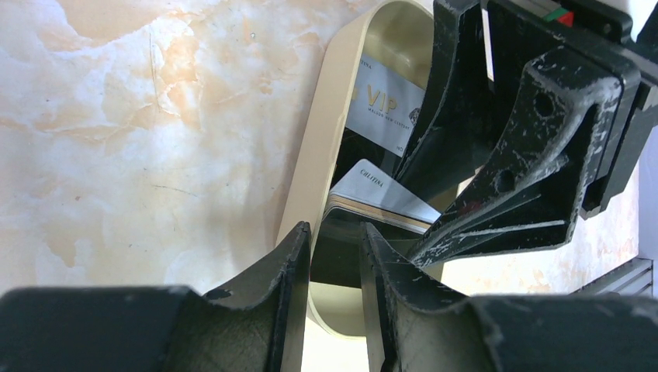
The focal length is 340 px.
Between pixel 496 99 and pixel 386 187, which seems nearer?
pixel 496 99

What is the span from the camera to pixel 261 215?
0.607 ft

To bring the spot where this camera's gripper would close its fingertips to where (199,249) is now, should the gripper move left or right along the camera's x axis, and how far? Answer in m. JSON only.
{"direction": "left", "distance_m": 0.067}

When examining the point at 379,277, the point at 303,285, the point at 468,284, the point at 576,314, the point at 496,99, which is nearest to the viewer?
the point at 576,314

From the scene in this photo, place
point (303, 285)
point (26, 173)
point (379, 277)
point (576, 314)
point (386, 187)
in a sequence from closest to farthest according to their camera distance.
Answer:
point (576, 314)
point (379, 277)
point (303, 285)
point (26, 173)
point (386, 187)

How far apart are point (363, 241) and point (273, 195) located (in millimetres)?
81

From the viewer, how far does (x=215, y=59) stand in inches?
6.66

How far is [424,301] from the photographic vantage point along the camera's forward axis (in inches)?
2.57

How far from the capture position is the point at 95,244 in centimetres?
14.2

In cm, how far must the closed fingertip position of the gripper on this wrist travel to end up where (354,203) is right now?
2.7

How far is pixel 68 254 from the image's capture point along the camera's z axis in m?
0.137

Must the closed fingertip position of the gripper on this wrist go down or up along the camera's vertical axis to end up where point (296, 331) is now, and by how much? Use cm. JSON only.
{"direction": "down", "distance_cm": 2.1}

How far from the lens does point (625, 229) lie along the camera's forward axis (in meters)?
0.551

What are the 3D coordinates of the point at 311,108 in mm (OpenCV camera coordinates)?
(-13, -44, 190)

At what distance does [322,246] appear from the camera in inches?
7.00

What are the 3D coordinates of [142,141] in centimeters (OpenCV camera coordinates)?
(-8.7, -2.0, 15.1)

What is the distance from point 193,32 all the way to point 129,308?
164mm

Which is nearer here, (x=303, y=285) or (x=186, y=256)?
(x=303, y=285)

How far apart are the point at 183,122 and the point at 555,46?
0.153 m

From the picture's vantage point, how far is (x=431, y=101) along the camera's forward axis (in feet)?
0.522

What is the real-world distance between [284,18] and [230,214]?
0.377ft

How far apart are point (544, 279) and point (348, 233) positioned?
0.324 m

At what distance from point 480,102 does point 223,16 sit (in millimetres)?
136

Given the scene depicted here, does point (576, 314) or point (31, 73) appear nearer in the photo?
point (576, 314)

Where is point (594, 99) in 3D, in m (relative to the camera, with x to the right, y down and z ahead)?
(0.070, -0.023, 0.089)

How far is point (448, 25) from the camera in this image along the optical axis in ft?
0.440

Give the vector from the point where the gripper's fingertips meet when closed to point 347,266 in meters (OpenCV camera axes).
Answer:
(0.007, 0.027, 0.043)
